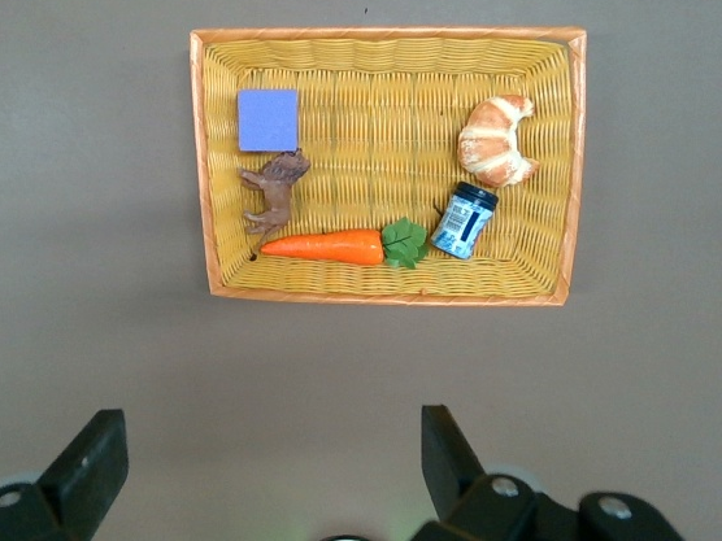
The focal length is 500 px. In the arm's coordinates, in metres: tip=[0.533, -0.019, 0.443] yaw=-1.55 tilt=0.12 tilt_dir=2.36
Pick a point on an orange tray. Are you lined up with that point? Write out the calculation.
Orange tray: pixel (383, 35)
Where the gripper would land: (329, 208)
Gap right in the picture ~ 0.057 m
Gap up in the picture ~ 0.181 m
Picture right, in the arm's axes = (cos(yaw), sin(yaw)) = (cos(-1.55), sin(-1.55)) = (0.021, -1.000)
Picture up, in the arm's axes = (-sin(yaw), cos(yaw)) = (1.000, 0.021)
Move = gap right * picture right + gap up * picture up = 0.057 * (0.021, -1.000) + 0.181 * (1.000, 0.021) = (0.182, -0.053) m
New position = tip + move = (0.533, -0.019) + (0.182, -0.053) = (0.715, -0.072) m
Length of the move = sqrt(0.182**2 + (-0.053)**2) = 0.190 m
Lined up (within 0.02 m)? 0.190 >= 0.02, so no
